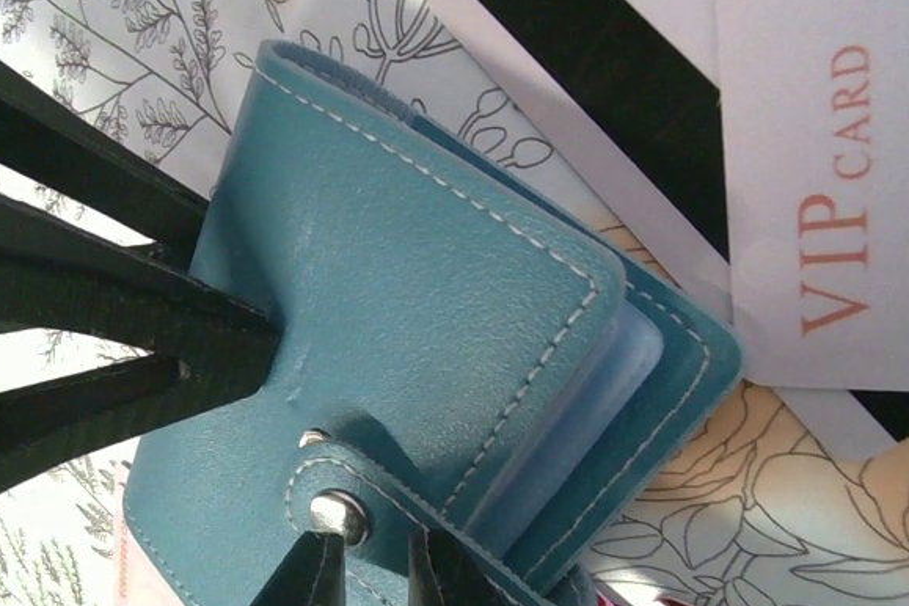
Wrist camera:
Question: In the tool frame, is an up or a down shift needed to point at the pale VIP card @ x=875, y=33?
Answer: Up.

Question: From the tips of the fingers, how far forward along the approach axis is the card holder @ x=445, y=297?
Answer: 0.4 inches.

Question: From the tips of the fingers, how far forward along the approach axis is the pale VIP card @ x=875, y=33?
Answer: 0.2 inches.

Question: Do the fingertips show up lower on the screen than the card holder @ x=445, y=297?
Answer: Yes.

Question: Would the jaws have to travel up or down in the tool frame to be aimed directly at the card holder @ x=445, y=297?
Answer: Up.

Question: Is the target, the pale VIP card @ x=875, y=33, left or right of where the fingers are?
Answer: Right.

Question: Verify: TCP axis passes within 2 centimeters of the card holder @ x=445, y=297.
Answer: No.

